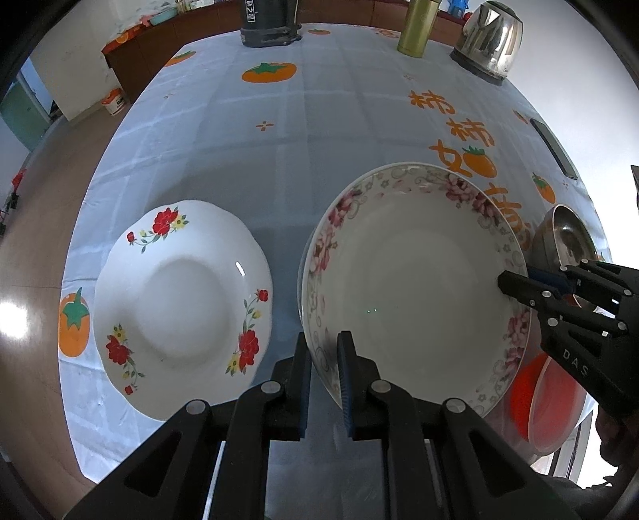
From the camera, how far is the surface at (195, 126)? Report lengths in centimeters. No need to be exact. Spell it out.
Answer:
twenty-five centimetres
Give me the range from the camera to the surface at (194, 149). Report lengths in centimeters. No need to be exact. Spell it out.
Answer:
twenty-three centimetres
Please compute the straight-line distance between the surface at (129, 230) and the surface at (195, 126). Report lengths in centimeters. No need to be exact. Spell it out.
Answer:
seventeen centimetres
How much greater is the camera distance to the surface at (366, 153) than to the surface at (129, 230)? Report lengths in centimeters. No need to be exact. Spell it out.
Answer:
seven centimetres
